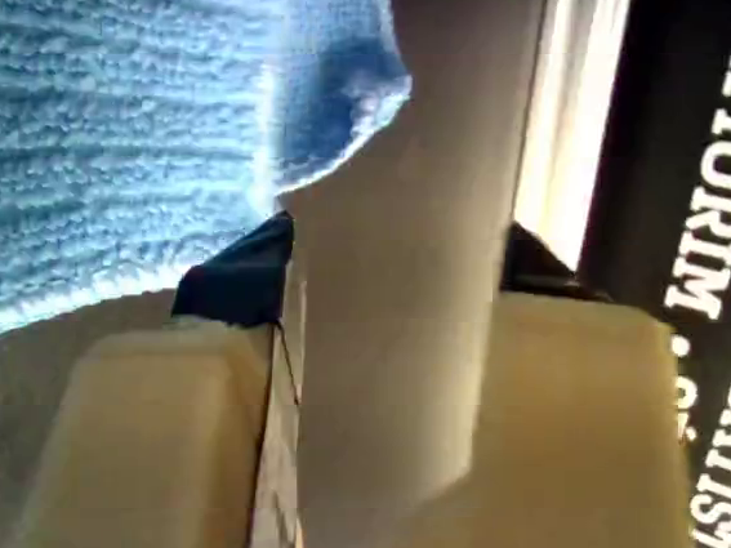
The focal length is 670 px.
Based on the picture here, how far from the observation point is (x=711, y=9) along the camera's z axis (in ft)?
0.98

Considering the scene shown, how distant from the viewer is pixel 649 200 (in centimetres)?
34.5

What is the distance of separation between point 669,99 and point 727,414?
0.18 m

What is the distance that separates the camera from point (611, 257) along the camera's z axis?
1.200 feet

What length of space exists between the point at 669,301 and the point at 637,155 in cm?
8.3

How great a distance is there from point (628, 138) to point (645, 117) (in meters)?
0.01

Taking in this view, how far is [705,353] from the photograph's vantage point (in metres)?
0.35

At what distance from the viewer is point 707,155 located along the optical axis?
322 millimetres

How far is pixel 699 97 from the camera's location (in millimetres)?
315

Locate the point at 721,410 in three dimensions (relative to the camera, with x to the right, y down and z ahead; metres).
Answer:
(0.203, 0.078, 0.360)

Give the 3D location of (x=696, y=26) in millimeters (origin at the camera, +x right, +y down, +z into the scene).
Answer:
(156, -117, 305)

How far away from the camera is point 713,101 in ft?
1.02

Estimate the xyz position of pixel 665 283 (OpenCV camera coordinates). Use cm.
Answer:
(16.6, 0.5, 35.4)

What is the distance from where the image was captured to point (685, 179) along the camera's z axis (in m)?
0.33

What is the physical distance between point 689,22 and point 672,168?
0.229 feet

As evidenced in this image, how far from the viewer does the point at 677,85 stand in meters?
0.32

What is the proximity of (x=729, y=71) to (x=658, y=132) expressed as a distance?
0.136 ft
